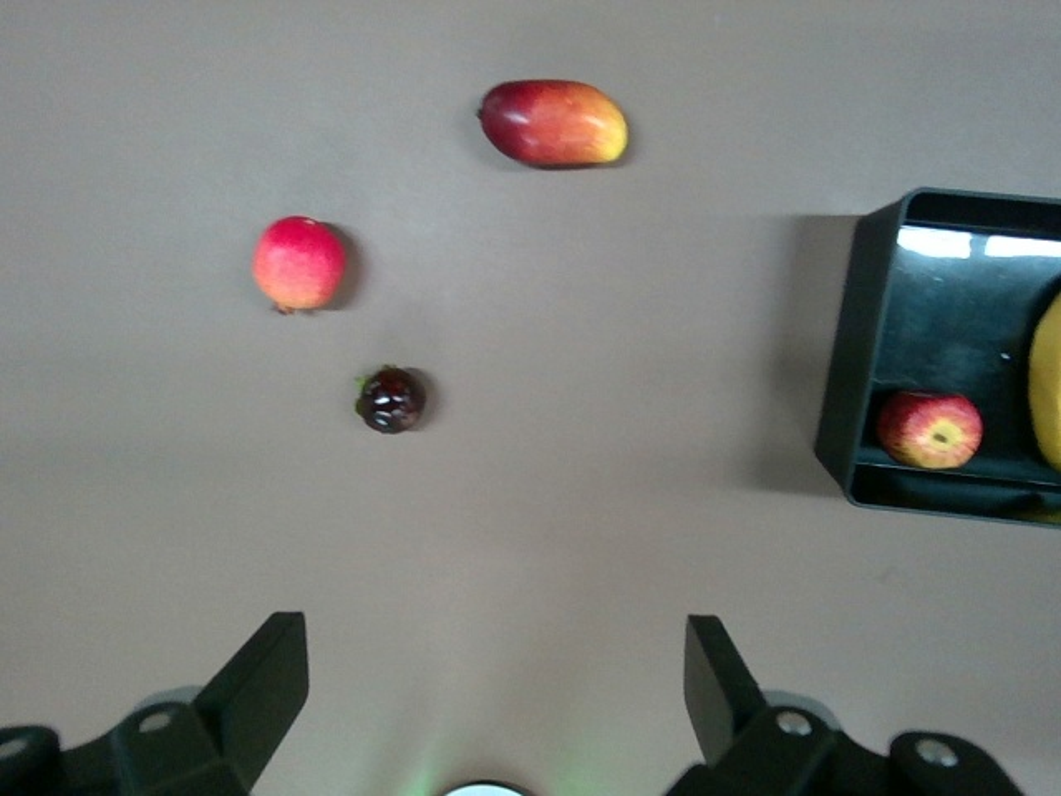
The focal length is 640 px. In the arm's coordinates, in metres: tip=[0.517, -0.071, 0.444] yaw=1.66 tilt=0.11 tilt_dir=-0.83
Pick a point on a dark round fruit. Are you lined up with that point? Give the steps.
Dark round fruit: at (392, 398)
Spot straight below the gripper: (567, 396)
Error right in the picture ≈ -0.154 m
Error up in the picture ≈ 0.006 m
Picture right, in the arm's axes = (cos(yaw), sin(yaw)) = (cos(1.66), sin(1.66)) = (-0.089, 0.996)
Picture up, in the arm's axes = (-sin(yaw), cos(yaw)) = (-0.996, -0.089)
Move = error right * picture right + error up * picture up = -0.154 * (-0.089, 0.996) + 0.006 * (-0.996, -0.089) = (0.008, -0.154) m
Target = tip + move = (0.517, -0.071) + (0.008, -0.154) = (0.525, -0.225) m
Distance to move = sqrt(0.008^2 + (-0.154)^2) = 0.154 m
Lined up (within 0.02 m)? 0.154 >= 0.02, so no
